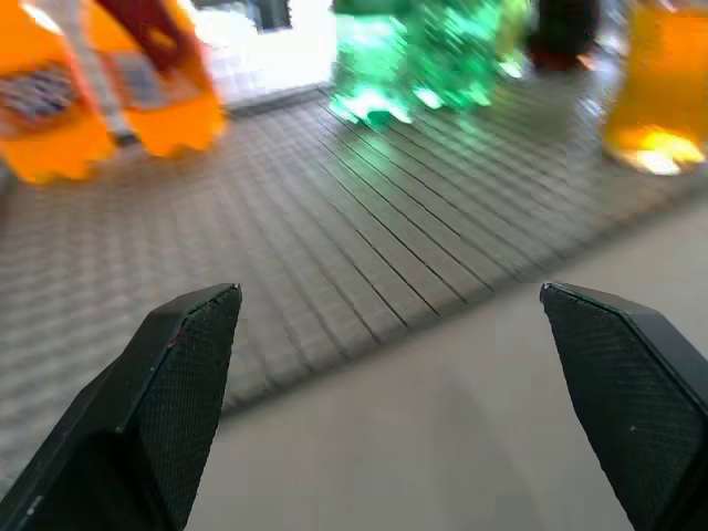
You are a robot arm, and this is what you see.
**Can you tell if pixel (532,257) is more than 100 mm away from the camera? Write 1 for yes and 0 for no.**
1

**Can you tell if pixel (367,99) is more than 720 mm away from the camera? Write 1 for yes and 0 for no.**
0

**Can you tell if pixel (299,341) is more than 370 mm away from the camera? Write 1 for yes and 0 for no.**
0

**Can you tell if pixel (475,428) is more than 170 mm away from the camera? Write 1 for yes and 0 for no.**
0

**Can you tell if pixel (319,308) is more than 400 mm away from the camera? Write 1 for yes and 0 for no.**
0

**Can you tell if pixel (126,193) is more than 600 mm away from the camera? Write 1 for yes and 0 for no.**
0

